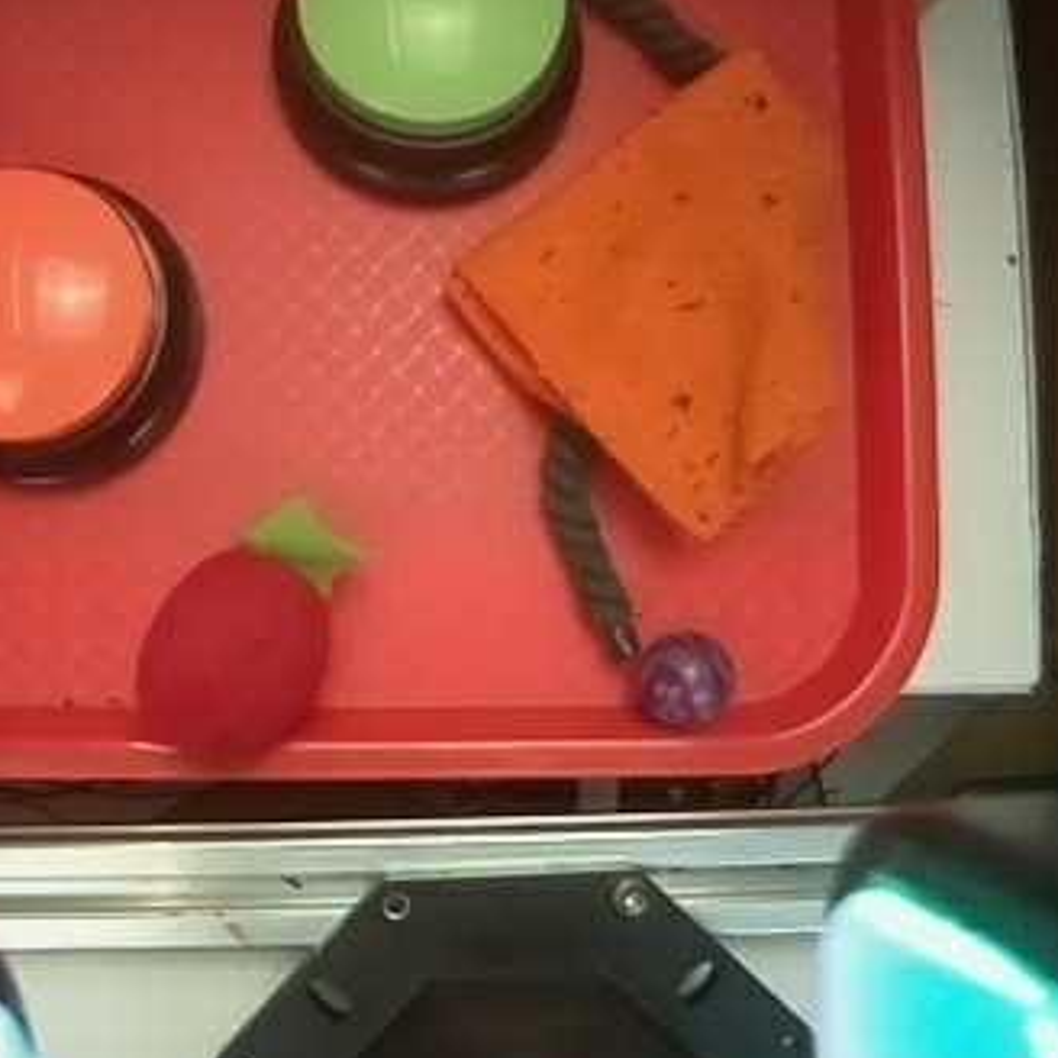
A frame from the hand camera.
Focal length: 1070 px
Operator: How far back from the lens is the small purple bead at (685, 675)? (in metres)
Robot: 0.281 metres.
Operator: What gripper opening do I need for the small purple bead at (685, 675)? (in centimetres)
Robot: 2.6 centimetres.
